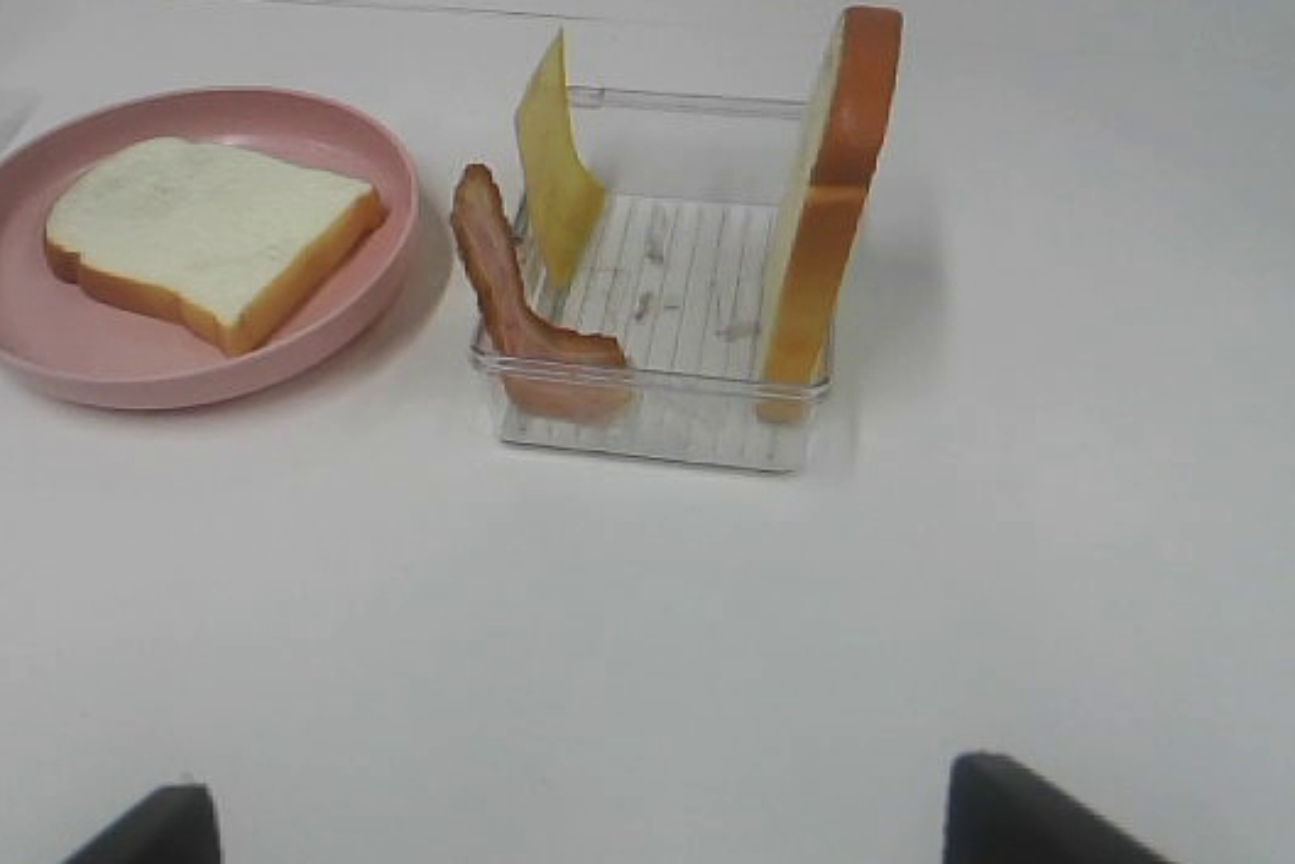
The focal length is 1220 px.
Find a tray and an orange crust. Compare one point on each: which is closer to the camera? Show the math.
Tray: pixel (694, 165), depth ≈ 57.1 cm
Orange crust: pixel (840, 189), depth ≈ 40.8 cm
Depths: 40.8 < 57.1
Closer to the camera: orange crust
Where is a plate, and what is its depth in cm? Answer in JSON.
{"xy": [84, 348], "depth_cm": 51.8}
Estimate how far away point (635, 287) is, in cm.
54.2
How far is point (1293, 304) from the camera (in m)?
0.52
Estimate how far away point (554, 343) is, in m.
0.47
